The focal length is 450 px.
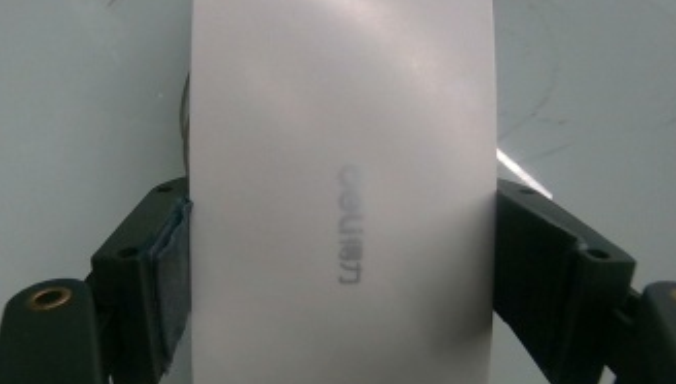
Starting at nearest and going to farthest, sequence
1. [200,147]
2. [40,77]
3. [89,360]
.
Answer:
[89,360] → [200,147] → [40,77]

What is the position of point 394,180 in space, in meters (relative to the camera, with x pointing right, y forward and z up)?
(0.011, 0.087, 0.002)

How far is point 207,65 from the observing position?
0.083 metres

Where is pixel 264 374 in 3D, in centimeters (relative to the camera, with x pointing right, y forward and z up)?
(-1.4, 8.6, -3.6)

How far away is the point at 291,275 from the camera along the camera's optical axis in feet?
0.282

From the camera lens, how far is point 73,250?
0.120 meters

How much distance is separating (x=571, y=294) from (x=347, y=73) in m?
0.054

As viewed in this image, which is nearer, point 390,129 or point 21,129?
point 390,129

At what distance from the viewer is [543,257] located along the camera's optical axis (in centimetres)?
8.0

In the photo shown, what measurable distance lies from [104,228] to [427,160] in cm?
9.1

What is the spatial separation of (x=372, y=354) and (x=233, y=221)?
3.7cm

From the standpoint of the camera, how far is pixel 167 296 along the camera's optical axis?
72mm

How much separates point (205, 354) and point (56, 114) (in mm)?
83

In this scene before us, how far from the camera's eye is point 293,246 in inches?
3.37

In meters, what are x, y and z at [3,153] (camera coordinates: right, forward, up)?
(-0.095, 0.119, 0.011)

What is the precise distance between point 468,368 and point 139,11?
120 millimetres

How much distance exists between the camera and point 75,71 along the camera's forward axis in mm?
120

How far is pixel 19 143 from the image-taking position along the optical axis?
4.70 inches

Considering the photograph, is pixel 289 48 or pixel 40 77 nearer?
pixel 289 48

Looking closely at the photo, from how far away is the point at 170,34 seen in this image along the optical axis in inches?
4.70

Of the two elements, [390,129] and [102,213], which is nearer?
[390,129]

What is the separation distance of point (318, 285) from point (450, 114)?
0.042 metres

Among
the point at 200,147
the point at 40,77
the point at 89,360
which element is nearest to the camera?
the point at 89,360
